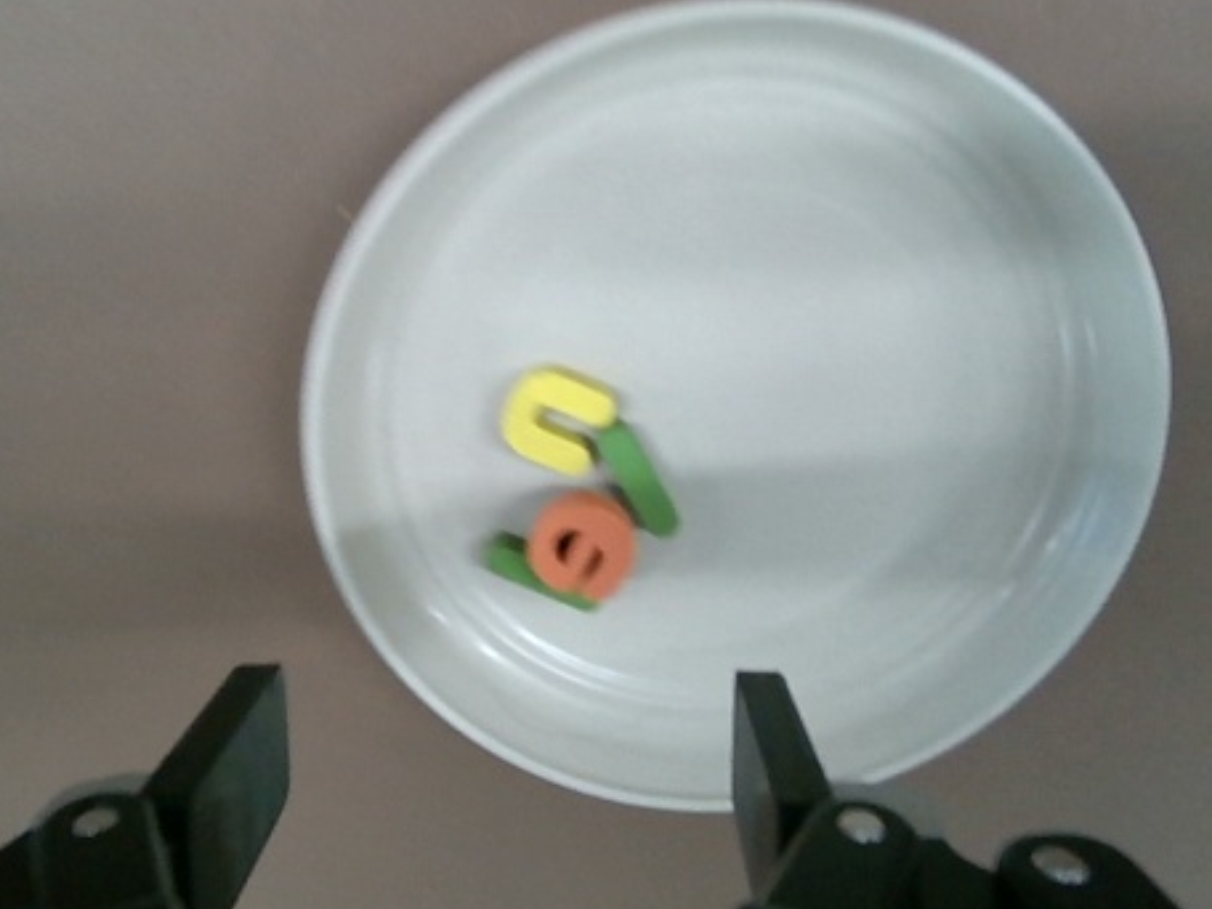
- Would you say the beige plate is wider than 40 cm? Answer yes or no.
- no
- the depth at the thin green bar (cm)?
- around 25.6 cm
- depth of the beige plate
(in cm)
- around 23.7 cm
